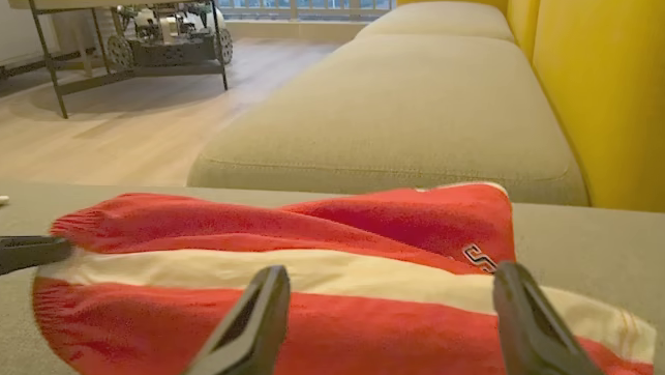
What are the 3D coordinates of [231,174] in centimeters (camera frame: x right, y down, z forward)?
(-13.7, -1.6, 72.2)

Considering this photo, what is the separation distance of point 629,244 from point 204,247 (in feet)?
1.05

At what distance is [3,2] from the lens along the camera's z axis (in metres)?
2.60

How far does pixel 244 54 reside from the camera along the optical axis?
355.3 cm

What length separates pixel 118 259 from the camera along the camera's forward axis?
0.835ft

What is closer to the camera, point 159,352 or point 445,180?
point 159,352

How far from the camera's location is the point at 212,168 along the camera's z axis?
0.74m

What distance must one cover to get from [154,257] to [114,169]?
156.6 centimetres

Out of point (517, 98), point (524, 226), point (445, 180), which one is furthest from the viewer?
point (517, 98)

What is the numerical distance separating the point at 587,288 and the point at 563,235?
0.08 m

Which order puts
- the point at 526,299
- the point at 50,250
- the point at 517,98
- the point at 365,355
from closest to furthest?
the point at 526,299
the point at 365,355
the point at 50,250
the point at 517,98

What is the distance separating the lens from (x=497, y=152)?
676mm

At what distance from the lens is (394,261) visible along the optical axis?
0.850 feet

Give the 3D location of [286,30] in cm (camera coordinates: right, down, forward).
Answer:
(-34.0, -120.7, 414.5)

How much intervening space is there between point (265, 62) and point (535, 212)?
3.00 m

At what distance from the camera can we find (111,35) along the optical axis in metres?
3.01

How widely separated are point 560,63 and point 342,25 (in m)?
3.21

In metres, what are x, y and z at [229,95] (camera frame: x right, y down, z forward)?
(-0.478, -0.423, 2.507)

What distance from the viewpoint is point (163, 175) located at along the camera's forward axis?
5.320 feet

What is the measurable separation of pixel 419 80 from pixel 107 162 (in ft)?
3.90

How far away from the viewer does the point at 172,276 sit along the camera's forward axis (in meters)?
0.25
